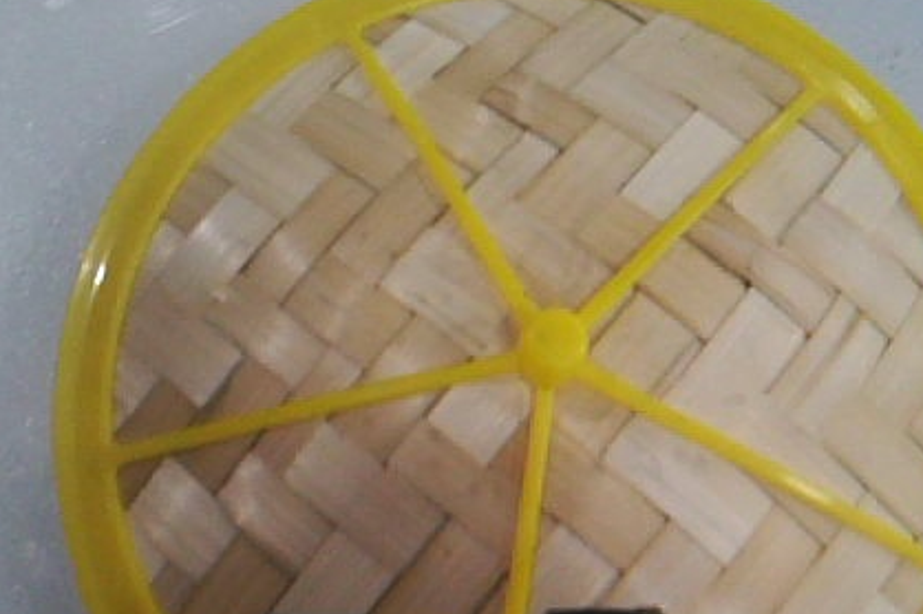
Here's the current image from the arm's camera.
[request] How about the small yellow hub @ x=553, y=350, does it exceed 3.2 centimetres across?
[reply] No
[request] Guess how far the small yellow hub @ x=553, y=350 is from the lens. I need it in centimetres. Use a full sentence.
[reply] From the lens, the small yellow hub @ x=553, y=350 is about 22.1 centimetres away.
